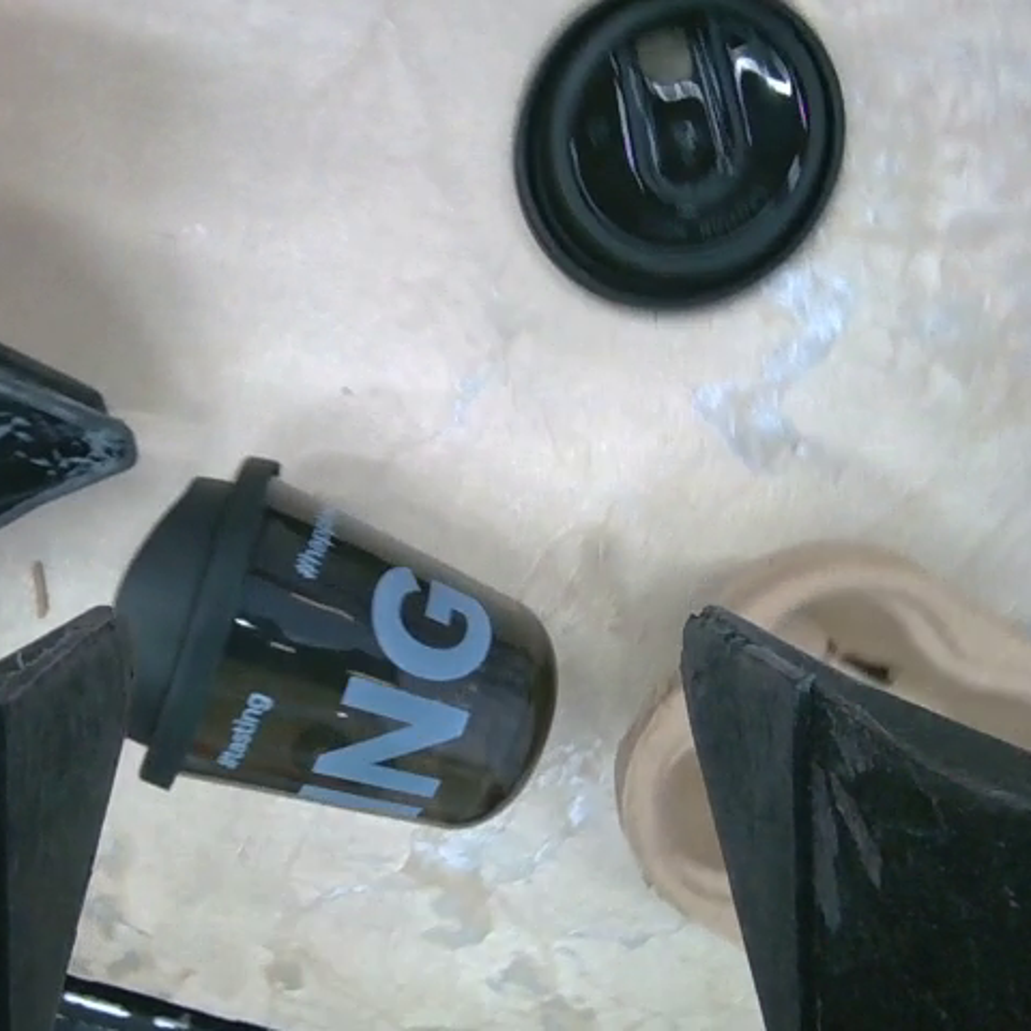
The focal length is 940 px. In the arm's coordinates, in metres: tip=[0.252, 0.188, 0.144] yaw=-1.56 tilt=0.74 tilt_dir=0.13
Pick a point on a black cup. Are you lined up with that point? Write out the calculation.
Black cup: pixel (344, 675)
Where the gripper would land if lowered vertically: (461, 506)
Offset right in the image ≈ -0.020 m
Offset up in the image ≈ -0.028 m
Image right, in the arm's axes = (cos(yaw), sin(yaw)) = (cos(-1.56), sin(-1.56)) = (0.011, -1.000)
Image up, in the arm's axes = (-sin(yaw), cos(yaw)) = (1.000, 0.011)
Move = offset right × image right + offset up × image up = -0.020 × (0.011, -1.000) + (-0.028) × (1.000, 0.011) = (-0.028, 0.020) m
Target = tip + move = (0.252, 0.188) + (-0.028, 0.020) = (0.224, 0.208) m
Distance to move = √((-0.028)² + 0.020²) = 0.034 m
Lined up (within 0.02 m)? 0.034 ≥ 0.02, so no
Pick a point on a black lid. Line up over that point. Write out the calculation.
Black lid: pixel (681, 119)
Where the gripper would land if lowered vertically: (461, 506)
Offset right in the image ≈ 0.059 m
Offset up in the image ≈ 0.105 m
Image right, in the arm's axes = (cos(yaw), sin(yaw)) = (cos(-1.56), sin(-1.56)) = (0.011, -1.000)
Image up, in the arm's axes = (-sin(yaw), cos(yaw)) = (1.000, 0.011)
Move = offset right × image right + offset up × image up = 0.059 × (0.011, -1.000) + 0.105 × (1.000, 0.011) = (0.106, -0.058) m
Target = tip + move = (0.252, 0.188) + (0.106, -0.058) = (0.358, 0.130) m
Distance to move = √(0.106² + (-0.058)²) = 0.121 m
Already lined up (within 0.02 m)? 0.121 ≥ 0.02, so no
